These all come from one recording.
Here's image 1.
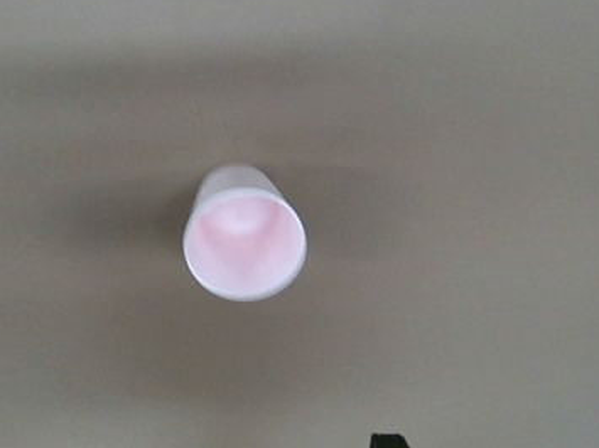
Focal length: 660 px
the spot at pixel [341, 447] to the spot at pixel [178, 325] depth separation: 82 mm.
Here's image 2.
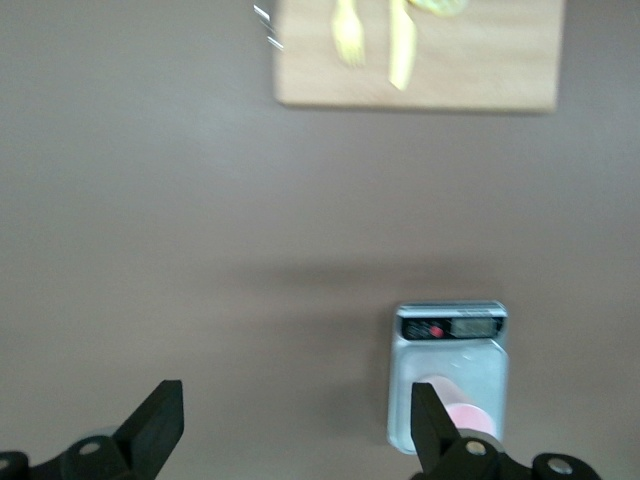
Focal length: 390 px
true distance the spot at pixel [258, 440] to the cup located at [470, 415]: 280 mm.
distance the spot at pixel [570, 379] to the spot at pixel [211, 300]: 508 mm.
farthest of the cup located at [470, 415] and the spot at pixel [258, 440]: The spot at pixel [258, 440].
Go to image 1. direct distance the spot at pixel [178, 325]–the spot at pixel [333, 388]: 149 mm.
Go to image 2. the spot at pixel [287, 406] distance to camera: 518 mm.
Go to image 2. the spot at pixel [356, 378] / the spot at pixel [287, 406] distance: 100 mm.
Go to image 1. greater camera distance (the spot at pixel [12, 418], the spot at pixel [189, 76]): The spot at pixel [12, 418].
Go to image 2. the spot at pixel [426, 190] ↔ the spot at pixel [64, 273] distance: 451 mm.
